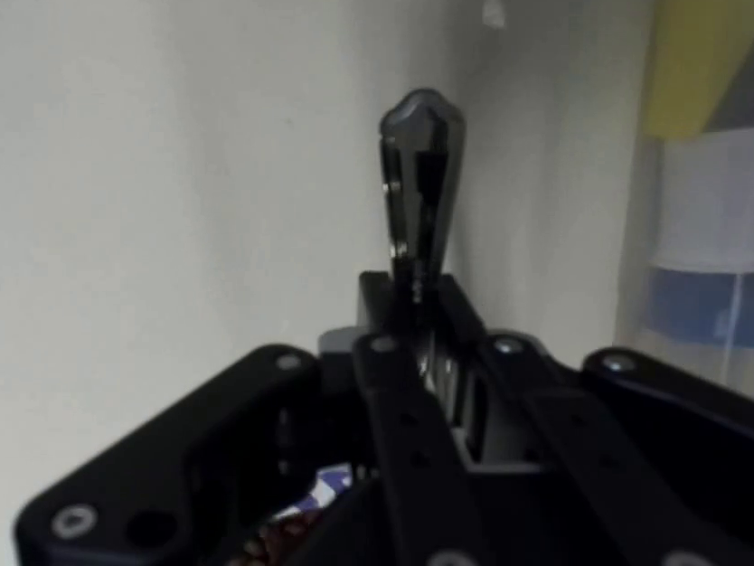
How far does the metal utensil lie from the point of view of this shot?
Somewhere near 156mm.
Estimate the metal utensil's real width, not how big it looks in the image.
Best guess: 16mm.
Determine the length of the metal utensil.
50mm or so.
